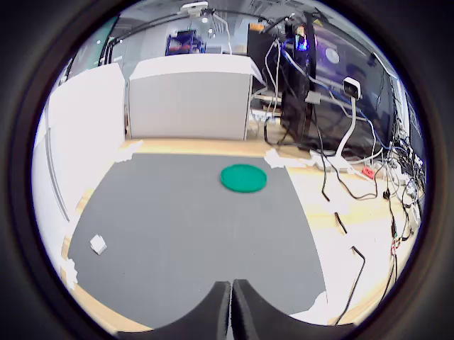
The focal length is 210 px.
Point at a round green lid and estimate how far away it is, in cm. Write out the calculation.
Location: (243, 177)
Edge pixels: (220, 178), (267, 178)
Apparent size = 267 - 220 = 47 px
Actual size ~ 8.6 cm
Distance = focal length * actual size / apparent size = 210 * 8.6 / 47 = 38.4 cm
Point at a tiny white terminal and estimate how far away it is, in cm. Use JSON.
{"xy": [97, 245], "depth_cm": 19.6}
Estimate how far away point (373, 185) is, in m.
0.39
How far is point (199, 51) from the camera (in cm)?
398.7
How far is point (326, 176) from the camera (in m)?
0.41
